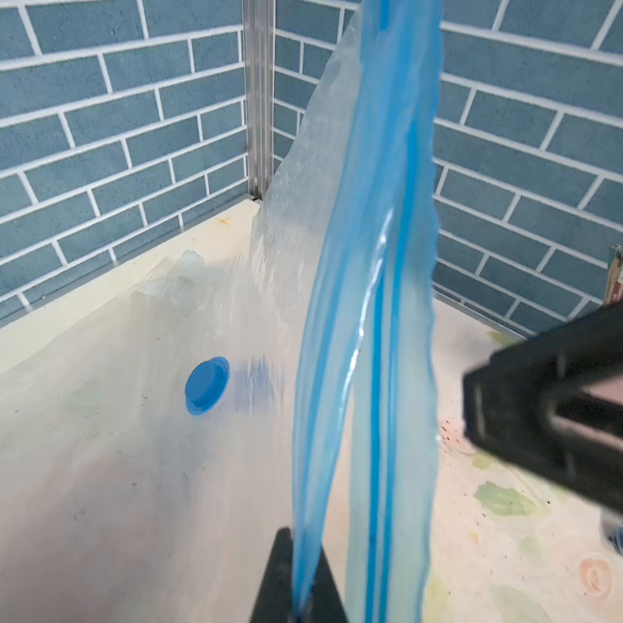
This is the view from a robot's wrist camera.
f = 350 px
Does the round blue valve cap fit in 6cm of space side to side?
yep
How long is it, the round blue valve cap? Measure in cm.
approximately 6.5cm
